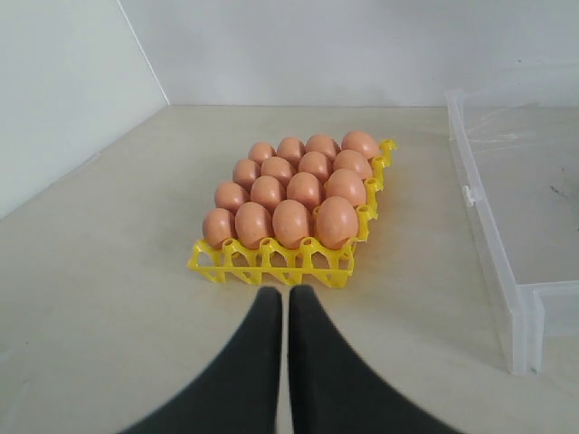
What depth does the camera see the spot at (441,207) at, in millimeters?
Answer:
Roughly 508 mm from the viewpoint.
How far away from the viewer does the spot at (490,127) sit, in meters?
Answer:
Estimated at 0.609 m.
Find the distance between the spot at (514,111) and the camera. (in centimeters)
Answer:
I'd say 62.4 cm.
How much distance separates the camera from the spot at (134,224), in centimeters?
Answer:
Looks like 69.4 cm.
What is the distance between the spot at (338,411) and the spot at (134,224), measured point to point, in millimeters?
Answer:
~676 mm
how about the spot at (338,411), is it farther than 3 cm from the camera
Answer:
yes
